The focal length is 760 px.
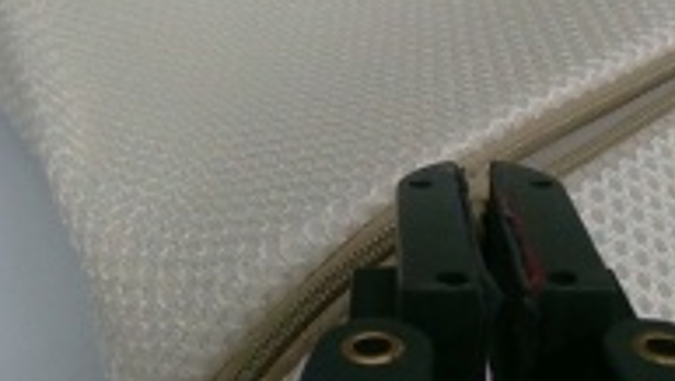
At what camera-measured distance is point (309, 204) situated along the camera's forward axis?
0.518ft

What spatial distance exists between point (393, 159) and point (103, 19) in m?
0.11

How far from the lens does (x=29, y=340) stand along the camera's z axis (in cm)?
18.6

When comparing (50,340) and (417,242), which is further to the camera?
(50,340)

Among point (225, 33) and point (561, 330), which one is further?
point (225, 33)

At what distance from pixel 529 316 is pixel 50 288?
14.8 cm

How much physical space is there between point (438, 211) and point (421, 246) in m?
0.01

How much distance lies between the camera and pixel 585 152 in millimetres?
174

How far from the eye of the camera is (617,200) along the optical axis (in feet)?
0.56

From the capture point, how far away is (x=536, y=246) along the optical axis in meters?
0.09

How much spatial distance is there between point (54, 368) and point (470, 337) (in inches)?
5.24

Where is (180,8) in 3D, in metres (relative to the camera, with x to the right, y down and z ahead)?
(-0.046, -0.054, 0.228)

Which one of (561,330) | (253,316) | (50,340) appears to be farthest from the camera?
(50,340)

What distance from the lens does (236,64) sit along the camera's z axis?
0.700 feet

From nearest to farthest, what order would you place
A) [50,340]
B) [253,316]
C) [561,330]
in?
[561,330], [253,316], [50,340]

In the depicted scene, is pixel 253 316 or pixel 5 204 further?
pixel 5 204

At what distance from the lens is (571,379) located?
0.08 m

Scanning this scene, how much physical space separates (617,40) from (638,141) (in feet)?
0.10

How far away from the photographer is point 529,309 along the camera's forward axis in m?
0.08

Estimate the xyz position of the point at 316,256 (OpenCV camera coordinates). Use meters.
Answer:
(-0.004, 0.012, 0.142)

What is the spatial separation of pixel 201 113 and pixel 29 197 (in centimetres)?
5.3

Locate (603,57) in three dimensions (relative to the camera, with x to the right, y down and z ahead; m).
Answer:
(0.068, -0.034, 0.188)

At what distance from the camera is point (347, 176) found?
0.539 feet
